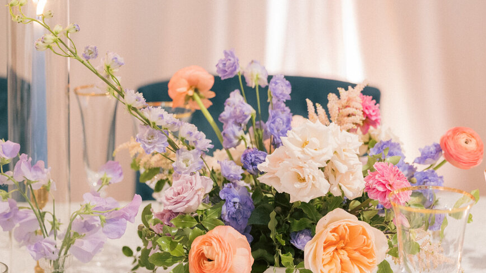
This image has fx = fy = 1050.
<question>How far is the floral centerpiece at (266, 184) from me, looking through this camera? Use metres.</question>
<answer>1.049</answer>
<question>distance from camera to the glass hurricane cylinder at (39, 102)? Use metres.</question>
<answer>1.186</answer>
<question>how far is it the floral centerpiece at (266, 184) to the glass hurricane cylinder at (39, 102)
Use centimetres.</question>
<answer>30.4</answer>
